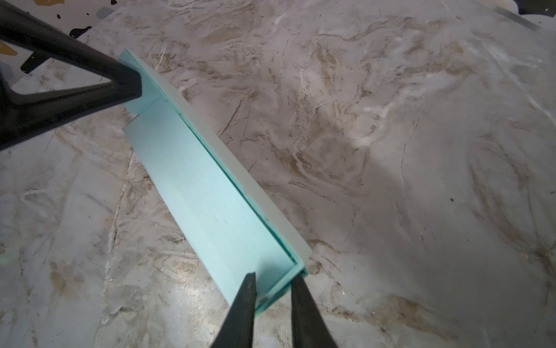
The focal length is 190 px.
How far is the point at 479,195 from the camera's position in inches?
7.37

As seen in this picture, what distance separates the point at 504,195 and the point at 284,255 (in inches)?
9.05

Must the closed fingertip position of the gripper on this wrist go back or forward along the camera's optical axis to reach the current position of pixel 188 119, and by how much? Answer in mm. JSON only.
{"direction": "forward", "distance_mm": 32}

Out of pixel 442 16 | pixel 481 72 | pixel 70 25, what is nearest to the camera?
pixel 481 72

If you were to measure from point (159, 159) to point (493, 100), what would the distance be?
0.329 m

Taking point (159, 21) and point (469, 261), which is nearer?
point (469, 261)

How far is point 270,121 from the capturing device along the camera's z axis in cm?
24.5

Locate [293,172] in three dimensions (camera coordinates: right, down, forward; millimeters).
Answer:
(23, 1, 222)

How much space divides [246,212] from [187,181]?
4.2cm

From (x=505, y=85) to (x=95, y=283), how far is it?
0.498 metres

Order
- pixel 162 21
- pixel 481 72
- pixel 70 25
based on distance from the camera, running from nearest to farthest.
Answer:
pixel 481 72, pixel 162 21, pixel 70 25

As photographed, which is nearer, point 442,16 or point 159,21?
point 442,16

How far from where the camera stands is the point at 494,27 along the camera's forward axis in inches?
9.30

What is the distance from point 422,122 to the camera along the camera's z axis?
0.708 feet

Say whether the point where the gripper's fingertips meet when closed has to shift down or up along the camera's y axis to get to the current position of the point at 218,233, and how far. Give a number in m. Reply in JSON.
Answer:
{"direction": "up", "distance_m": 0.018}

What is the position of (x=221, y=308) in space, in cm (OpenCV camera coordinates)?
(-5.1, 12.7, 19.2)

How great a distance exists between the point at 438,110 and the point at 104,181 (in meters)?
0.415

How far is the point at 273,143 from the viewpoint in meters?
0.236

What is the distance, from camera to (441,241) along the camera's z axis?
181 mm

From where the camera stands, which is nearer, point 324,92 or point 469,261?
point 469,261

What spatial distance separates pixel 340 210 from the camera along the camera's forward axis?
0.664 feet

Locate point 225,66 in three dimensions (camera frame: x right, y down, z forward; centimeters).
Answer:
(-6.9, -14.2, 28.3)

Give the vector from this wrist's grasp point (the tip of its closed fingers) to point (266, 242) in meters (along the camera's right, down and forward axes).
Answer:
(-0.002, -0.016, 0.007)

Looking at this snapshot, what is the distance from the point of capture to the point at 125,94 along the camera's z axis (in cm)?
12.5

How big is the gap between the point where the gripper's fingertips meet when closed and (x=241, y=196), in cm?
4.3

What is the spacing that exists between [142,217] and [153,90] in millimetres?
163

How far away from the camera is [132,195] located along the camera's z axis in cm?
24.5
